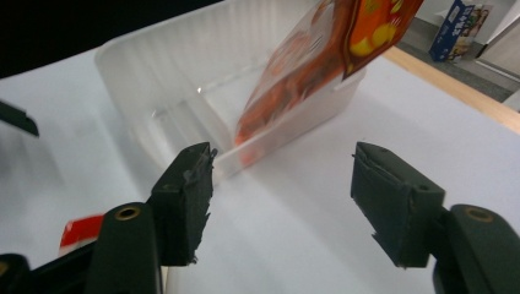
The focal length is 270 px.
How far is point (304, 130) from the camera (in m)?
0.28
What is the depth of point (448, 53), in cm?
130.6
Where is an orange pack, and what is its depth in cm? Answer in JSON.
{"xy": [347, 30], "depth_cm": 16.4}
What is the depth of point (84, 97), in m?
0.34
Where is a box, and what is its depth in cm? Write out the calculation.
Position in the image: (466, 16)
Endpoints: (442, 22), (473, 38)
Apparent size = sqrt((473 - 442)**2 + (38 - 22)**2) = 35 px
Physical size ~ 15.7 cm
Depth = focal length * physical size / apparent size = 270 * 15.7 / 35 = 121.1 cm
